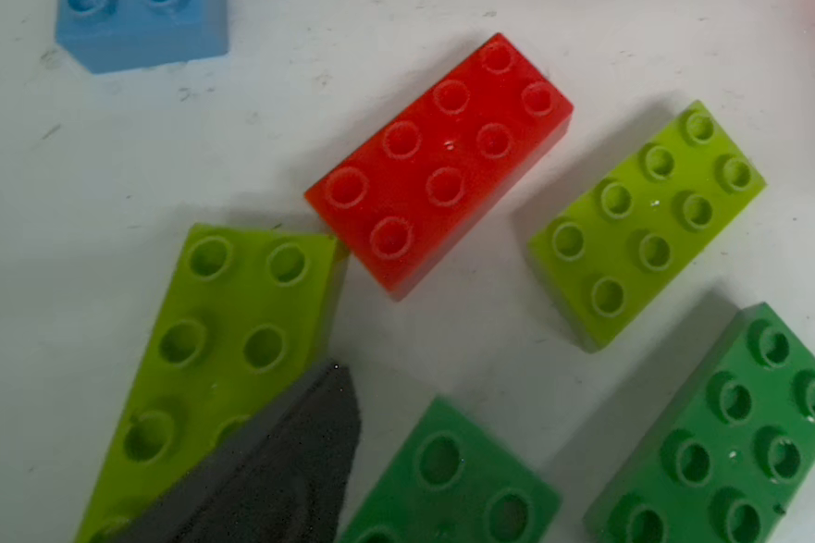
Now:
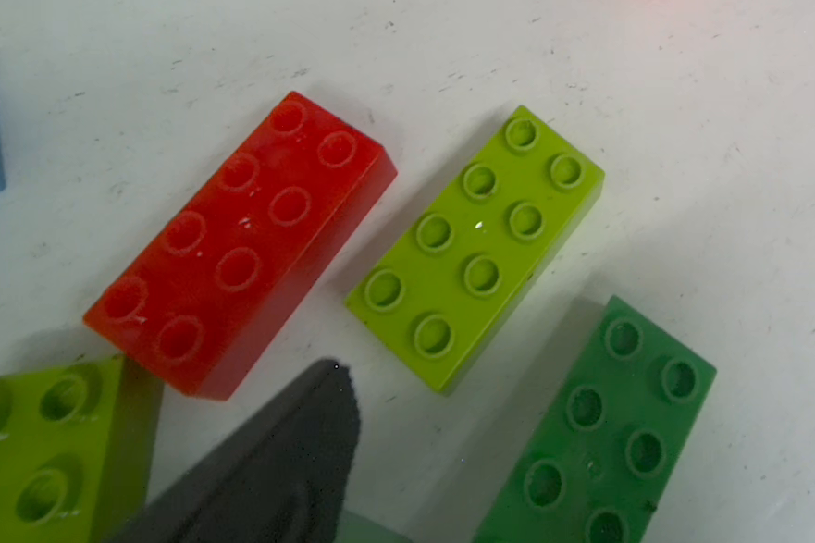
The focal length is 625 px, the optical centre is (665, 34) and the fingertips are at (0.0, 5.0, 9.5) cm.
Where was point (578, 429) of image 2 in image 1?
[728, 420]
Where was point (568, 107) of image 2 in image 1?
[724, 111]
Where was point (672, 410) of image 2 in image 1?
[811, 425]
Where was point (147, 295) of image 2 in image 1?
[367, 189]
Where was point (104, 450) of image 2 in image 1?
[315, 320]
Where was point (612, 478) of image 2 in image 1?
[752, 474]
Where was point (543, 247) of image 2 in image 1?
[708, 239]
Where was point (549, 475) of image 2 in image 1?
[697, 455]
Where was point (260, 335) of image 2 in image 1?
[445, 251]
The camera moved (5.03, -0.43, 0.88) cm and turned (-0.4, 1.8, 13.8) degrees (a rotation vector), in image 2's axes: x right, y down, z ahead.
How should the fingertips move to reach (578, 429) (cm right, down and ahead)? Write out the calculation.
Same point in image 1: (728, 420)
Lens distortion: small
With the camera's turn undone = (728, 420) rotated by (0.4, -1.8, -13.8) degrees = (797, 389)
Disparity in x = 797 - 578 = 219 px
Pixels from centre = 797 - 665 = 132 px
Depth = (focal length × move right - pixels from centre × move ahead) / disparity = (625 × 5.03 - 132 × 0.88) / 219 = (3143.75 - 116.16) / 219 = 3027.59 / 219 = 13.8 cm
Right of the camera ≈ -1.9 cm
Down from the camera ≈ 8.2 cm
Offset = (right, down, depth) - fingertips = (-1.9, 8.2, 13.8) - (0.0, 5.0, 9.5) = (-1.9, 3.2, 4.3) cm
Between the fingers? no
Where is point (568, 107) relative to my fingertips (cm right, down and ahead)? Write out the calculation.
Same point in image 1: (724, 111)
Lens distortion: small
With the camera's turn undone = (724, 111) rotated by (0.4, -1.8, -13.8) degrees = (720, 93)
Disparity in x = 720 - 568 = 152 px
Pixels from centre = 720 - 665 = 55 px
Depth = (focal length × move right - pixels from centre × move ahead) / disparity = (625 × 5.03 - 55 × 0.88) / 152 = (3143.75 - 48.4) / 152 = 3095.35 / 152 = 20.4 cm
Right of the camera ≈ -3.1 cm
Down from the camera ≈ 2.2 cm
Offset = (right, down, depth) - fingertips = (-3.1, 2.2, 20.4) - (0.0, 5.0, 9.5) = (-3.1, -2.8, 10.9) cm
Between the fingers? no
